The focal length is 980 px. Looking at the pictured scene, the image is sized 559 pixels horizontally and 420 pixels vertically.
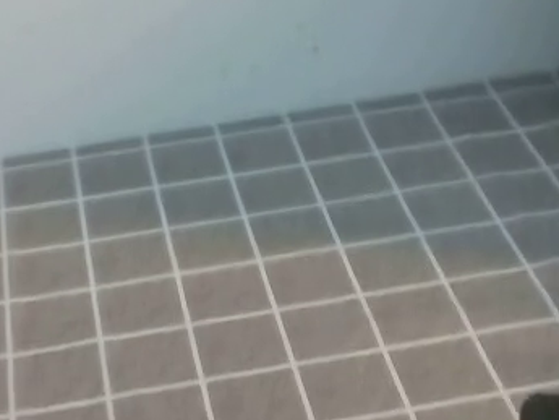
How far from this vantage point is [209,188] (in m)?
0.643

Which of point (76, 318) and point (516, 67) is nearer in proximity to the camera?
point (76, 318)

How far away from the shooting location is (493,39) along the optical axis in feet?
2.345

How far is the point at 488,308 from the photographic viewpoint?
0.564 m

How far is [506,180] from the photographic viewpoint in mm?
648

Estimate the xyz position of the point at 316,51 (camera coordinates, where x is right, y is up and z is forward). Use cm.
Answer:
(2.6, 11.0, 68.0)

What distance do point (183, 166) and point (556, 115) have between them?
0.860ft

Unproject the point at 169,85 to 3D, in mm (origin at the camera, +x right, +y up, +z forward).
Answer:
(-75, 86, 666)

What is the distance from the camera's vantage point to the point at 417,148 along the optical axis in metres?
0.674

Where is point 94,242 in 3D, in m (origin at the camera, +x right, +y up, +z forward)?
(-0.115, -0.020, 0.605)

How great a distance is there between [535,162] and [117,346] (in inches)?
11.99

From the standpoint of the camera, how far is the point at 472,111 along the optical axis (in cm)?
70.6

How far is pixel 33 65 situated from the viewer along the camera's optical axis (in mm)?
629

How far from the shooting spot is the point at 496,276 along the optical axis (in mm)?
584

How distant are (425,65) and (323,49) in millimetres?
81

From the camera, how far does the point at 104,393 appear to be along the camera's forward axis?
0.518 metres

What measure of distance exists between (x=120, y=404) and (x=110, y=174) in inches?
7.62

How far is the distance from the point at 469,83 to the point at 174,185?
0.238 meters

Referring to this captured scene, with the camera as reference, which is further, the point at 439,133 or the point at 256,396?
the point at 439,133

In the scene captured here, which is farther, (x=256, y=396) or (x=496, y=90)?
(x=496, y=90)

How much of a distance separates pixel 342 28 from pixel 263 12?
0.194ft
